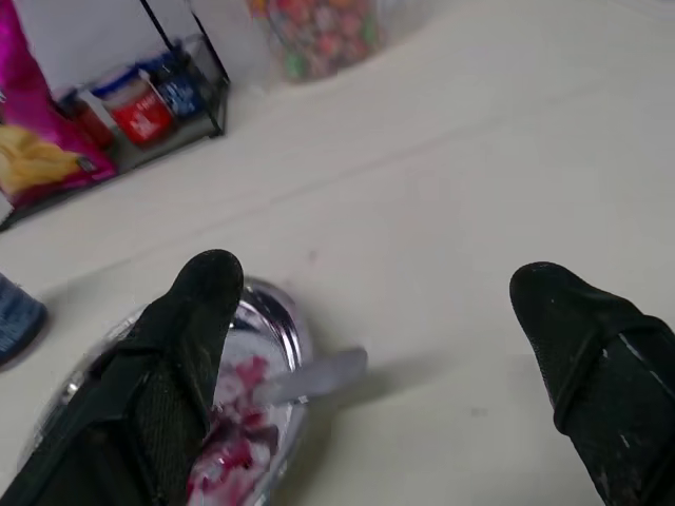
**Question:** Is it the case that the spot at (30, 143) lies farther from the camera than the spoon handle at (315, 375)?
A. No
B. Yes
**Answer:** B. Yes

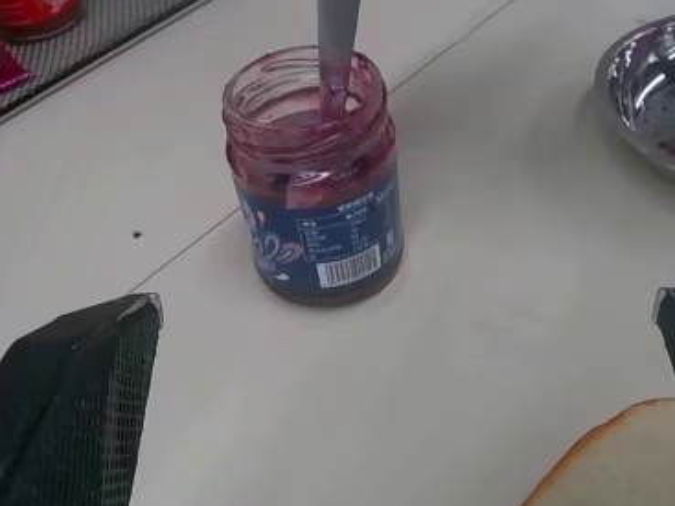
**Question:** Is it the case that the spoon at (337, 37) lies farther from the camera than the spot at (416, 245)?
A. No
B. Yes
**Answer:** A. No

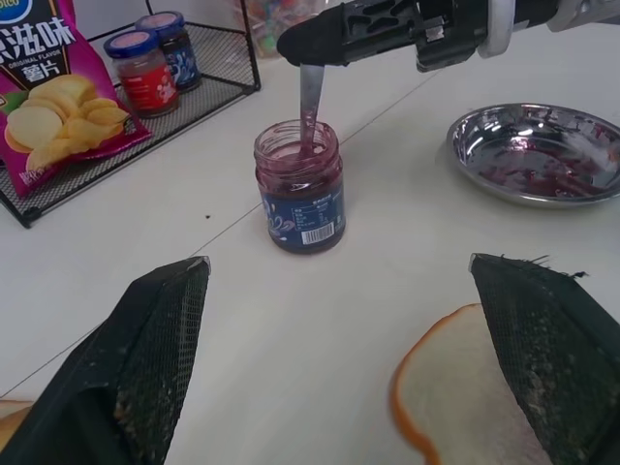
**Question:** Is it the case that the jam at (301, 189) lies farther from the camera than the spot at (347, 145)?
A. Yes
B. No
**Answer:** B. No

